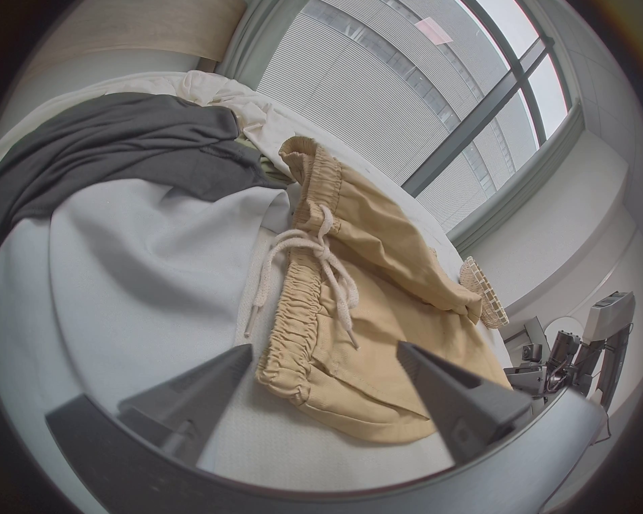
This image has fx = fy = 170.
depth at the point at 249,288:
11.5 centimetres
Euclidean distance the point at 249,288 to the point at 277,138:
24.5 centimetres
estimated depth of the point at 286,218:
15.9 centimetres
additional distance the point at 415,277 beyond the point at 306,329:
5.5 centimetres
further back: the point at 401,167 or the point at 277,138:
the point at 401,167
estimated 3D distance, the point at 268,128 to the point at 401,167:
132.4 centimetres
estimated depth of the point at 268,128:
22.6 centimetres
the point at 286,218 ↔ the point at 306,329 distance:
10.0 centimetres
